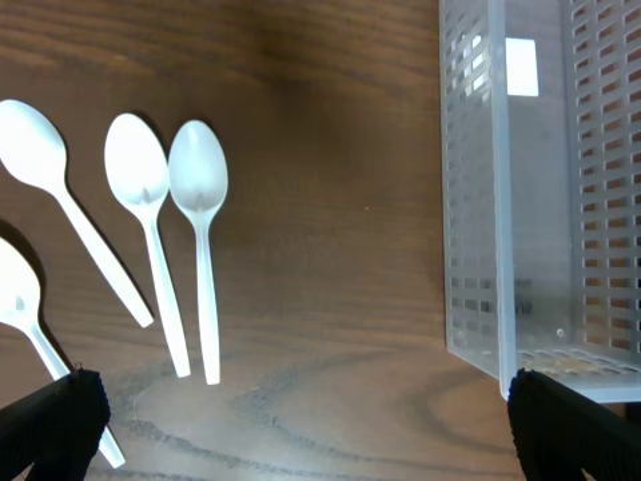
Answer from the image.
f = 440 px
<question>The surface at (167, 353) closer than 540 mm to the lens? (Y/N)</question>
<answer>Y.</answer>
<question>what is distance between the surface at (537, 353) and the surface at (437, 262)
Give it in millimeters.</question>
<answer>Approx. 100 mm.</answer>
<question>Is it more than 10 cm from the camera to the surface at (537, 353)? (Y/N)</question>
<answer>Y.</answer>
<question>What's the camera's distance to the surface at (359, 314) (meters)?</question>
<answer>Approx. 0.302 m.</answer>
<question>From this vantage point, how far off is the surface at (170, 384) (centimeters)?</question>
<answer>Approx. 27.5 cm.</answer>
